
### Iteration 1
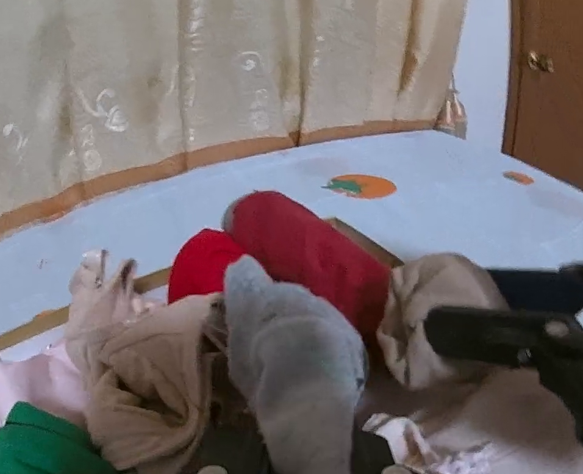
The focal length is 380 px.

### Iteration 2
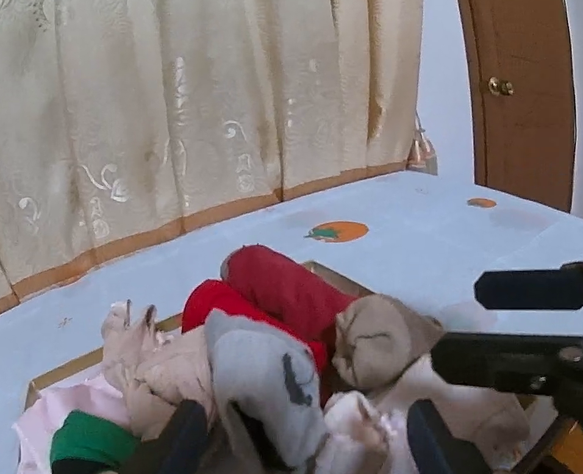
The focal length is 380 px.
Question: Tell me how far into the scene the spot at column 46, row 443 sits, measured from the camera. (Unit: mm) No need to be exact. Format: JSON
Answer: {"estimate_mm": 177}

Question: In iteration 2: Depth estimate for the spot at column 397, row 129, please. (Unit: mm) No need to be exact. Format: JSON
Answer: {"estimate_mm": 762}

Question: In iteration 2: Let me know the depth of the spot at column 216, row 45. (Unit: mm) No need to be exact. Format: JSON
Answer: {"estimate_mm": 542}

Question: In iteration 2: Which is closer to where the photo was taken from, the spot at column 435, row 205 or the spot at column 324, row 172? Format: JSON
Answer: {"estimate": "spot at column 435, row 205"}

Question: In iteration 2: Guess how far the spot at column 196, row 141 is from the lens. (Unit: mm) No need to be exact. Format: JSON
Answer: {"estimate_mm": 588}

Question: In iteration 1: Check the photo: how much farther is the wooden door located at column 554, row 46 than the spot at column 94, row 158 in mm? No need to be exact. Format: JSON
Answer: {"estimate_mm": 361}

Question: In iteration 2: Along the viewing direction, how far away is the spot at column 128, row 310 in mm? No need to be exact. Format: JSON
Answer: {"estimate_mm": 276}

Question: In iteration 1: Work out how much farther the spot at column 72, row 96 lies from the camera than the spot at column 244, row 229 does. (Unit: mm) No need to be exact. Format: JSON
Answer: {"estimate_mm": 182}

